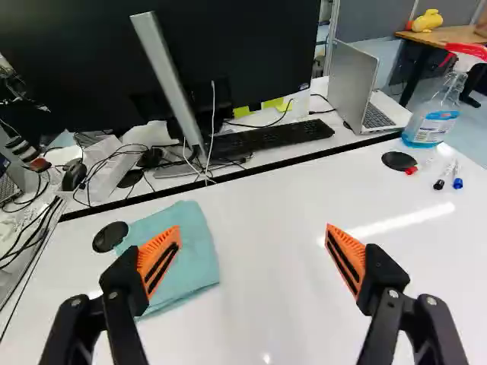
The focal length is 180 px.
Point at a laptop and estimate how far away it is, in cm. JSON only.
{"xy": [354, 68], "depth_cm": 55.9}
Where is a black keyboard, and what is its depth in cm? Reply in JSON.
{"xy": [246, 142], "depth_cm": 61.9}
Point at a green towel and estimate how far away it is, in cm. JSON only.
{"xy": [193, 271], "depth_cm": 36.3}
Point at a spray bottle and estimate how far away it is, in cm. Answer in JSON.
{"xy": [434, 119], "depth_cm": 48.2}
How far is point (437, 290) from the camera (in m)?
0.306
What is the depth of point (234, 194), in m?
0.509
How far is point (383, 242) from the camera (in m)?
0.375
